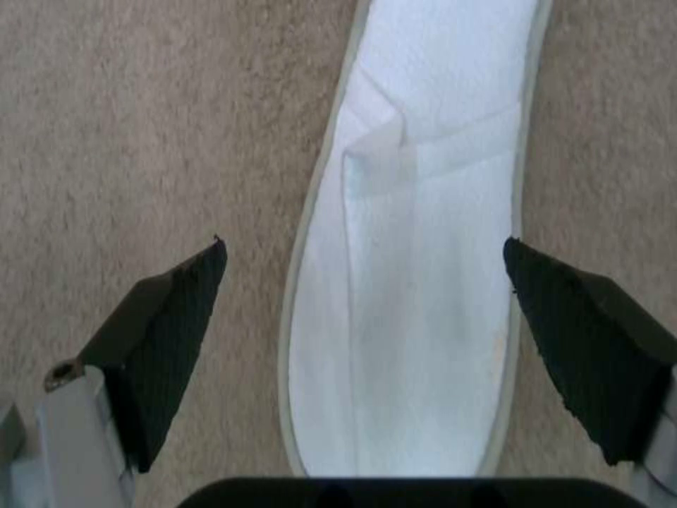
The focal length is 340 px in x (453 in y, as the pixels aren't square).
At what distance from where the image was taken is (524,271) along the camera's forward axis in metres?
0.11

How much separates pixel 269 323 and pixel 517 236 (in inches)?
4.97

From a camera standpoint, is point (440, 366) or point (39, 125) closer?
point (440, 366)

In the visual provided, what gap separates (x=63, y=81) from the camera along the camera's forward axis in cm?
20.5

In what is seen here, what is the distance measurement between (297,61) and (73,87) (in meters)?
0.14

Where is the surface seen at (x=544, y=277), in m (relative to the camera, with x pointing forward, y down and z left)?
(0.102, 0.005, -0.062)

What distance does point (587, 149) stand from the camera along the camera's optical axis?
0.15 meters

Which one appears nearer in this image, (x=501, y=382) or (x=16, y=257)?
(x=501, y=382)

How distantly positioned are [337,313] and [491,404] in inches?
3.10

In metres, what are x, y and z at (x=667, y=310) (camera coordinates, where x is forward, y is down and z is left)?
(0.146, 0.018, -0.143)

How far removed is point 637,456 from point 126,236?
0.23m

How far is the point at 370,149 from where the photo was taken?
163 mm

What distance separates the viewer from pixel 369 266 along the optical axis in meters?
0.16

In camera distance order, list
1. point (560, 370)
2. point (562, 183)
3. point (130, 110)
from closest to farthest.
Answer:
point (560, 370) → point (562, 183) → point (130, 110)

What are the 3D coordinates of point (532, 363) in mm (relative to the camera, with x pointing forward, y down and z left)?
(157, 38, -90)

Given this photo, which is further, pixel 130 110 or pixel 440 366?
pixel 130 110

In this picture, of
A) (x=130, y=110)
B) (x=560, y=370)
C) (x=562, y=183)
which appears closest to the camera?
(x=560, y=370)

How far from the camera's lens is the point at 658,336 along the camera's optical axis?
0.07m

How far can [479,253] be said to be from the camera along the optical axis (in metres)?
0.16

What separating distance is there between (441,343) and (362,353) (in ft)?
0.12

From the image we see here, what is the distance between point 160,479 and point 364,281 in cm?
14.5

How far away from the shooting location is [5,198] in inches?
8.39

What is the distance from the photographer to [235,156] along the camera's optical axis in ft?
0.60
